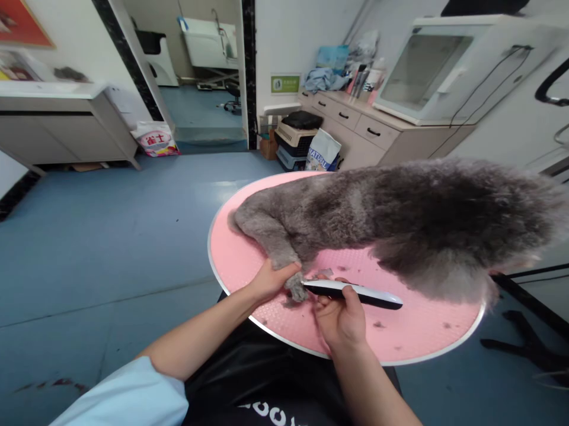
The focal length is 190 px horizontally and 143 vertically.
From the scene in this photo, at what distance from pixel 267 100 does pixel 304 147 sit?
770mm

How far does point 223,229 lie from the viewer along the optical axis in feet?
1.593

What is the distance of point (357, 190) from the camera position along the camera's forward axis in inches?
10.32

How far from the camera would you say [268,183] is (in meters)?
0.606

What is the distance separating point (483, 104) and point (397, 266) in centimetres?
150.8

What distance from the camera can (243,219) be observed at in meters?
0.407

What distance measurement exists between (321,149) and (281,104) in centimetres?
98.0

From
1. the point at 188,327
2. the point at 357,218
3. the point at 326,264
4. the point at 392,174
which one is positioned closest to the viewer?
the point at 392,174

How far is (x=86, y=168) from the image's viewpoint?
181.2 centimetres

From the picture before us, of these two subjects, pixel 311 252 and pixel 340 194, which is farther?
pixel 311 252

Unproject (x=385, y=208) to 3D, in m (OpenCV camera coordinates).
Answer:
(0.122, -0.008, 0.224)

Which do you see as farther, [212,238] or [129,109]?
[129,109]

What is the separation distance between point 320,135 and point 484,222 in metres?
1.654

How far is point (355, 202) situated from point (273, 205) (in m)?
0.154

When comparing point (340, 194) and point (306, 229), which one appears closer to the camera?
point (340, 194)

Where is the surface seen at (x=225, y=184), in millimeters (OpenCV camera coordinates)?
(-642, -414, 2018)

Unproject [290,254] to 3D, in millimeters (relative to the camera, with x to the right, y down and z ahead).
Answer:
(12, 103, 345)

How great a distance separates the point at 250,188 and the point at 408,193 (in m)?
0.463

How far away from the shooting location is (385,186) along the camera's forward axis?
23.0 cm

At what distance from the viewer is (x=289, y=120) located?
1.703 meters

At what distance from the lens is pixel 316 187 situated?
31.3cm

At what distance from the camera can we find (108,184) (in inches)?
70.98

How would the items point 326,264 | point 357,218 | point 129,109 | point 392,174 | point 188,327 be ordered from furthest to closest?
1. point 129,109
2. point 326,264
3. point 188,327
4. point 357,218
5. point 392,174
